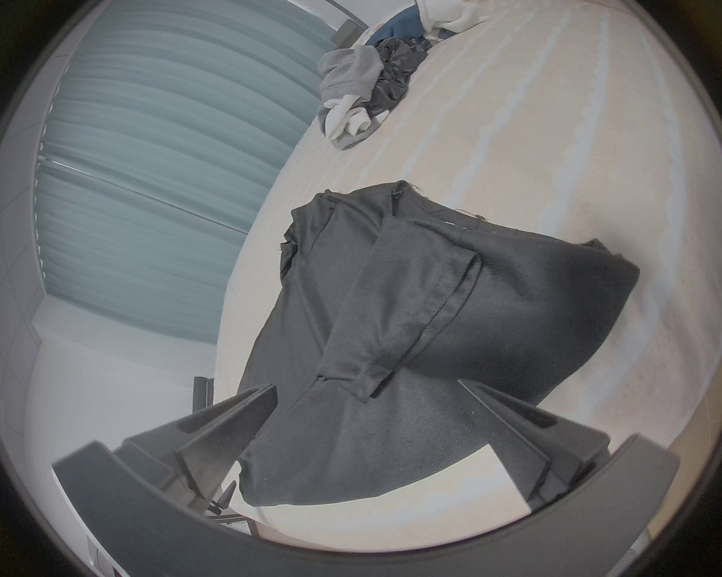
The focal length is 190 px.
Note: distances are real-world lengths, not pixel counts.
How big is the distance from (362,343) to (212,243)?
1.82 meters

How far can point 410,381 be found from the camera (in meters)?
0.12

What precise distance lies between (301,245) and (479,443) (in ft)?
1.08

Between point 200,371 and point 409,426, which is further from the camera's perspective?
point 200,371

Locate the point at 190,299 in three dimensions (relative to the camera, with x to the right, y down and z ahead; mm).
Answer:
(-1761, 112, 1614)

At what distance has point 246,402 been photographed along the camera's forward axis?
66mm

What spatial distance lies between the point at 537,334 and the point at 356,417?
0.14 m

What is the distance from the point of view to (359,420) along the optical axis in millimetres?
136

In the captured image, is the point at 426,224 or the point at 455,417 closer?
the point at 455,417

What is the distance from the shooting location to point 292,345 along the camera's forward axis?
255 millimetres

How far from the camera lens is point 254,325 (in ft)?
1.47

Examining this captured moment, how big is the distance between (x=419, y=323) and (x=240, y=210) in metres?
1.68

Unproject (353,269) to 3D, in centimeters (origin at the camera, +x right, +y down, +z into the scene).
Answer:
(-0.8, -2.1, 20.4)

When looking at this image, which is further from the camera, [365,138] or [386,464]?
[365,138]

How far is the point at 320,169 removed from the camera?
1.330 feet

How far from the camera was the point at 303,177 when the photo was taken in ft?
1.66

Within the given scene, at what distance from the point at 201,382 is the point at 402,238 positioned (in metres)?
2.61

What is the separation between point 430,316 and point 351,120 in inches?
13.46

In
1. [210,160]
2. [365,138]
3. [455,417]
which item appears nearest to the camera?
[455,417]

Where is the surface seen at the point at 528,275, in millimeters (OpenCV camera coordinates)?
(92, -7, 86)

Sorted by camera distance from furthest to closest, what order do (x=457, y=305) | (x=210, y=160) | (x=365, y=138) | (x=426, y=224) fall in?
1. (x=210, y=160)
2. (x=365, y=138)
3. (x=426, y=224)
4. (x=457, y=305)

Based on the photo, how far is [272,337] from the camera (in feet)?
1.04

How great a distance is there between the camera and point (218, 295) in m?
1.74
